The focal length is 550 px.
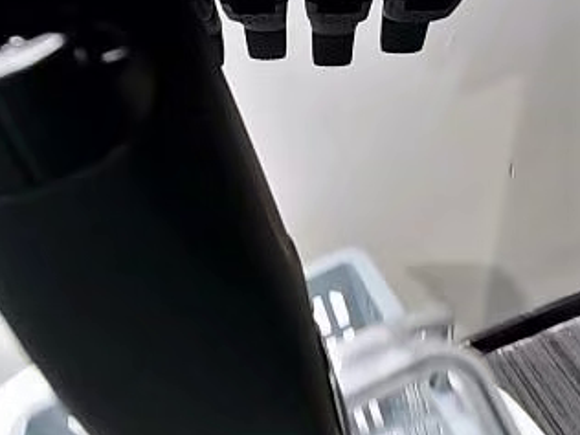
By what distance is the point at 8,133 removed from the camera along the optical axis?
0.154 feet

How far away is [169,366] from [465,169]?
710mm

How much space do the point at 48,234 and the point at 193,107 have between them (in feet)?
0.058

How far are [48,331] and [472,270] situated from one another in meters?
0.826

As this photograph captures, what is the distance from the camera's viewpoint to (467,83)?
2.141ft

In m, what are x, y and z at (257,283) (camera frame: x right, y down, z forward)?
(-0.003, 0.007, 0.060)

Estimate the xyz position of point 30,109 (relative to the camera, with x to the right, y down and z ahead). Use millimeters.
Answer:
(-22, -9, 46)

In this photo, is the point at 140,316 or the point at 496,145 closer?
the point at 140,316

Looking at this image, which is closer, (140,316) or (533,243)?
(140,316)

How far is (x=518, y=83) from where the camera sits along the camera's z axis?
26.35 inches

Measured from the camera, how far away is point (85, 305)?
5.6 centimetres

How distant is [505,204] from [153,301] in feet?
2.573

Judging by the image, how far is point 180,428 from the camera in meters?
0.067

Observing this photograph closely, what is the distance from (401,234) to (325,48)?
0.621 meters

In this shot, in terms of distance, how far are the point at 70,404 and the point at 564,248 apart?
2.946ft

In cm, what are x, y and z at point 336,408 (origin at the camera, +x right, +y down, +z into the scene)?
(0.6, 2.6, 7.8)

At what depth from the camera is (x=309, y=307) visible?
7.0 cm

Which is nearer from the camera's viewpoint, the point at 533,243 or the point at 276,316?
the point at 276,316

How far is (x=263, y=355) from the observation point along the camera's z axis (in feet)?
0.208

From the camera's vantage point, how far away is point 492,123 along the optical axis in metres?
0.694

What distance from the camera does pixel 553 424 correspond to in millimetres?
868
